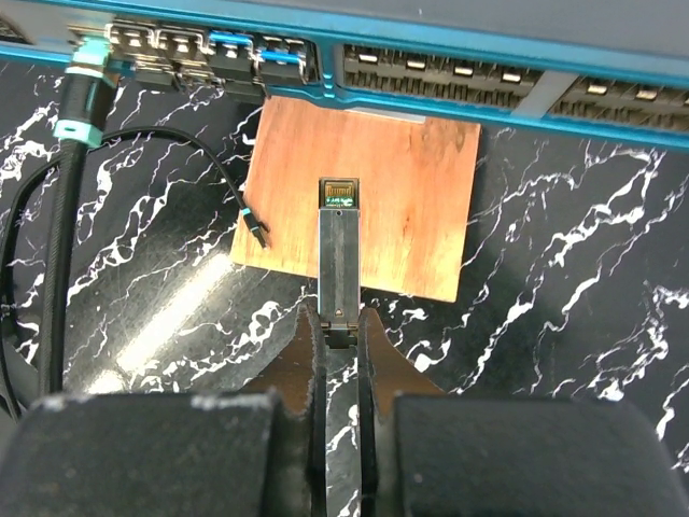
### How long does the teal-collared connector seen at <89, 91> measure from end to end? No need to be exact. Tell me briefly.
About 3cm.

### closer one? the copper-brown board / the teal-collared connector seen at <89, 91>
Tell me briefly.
The teal-collared connector, by the look of it.

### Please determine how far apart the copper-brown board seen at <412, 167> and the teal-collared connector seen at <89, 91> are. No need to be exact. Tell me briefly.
They're about 33cm apart.

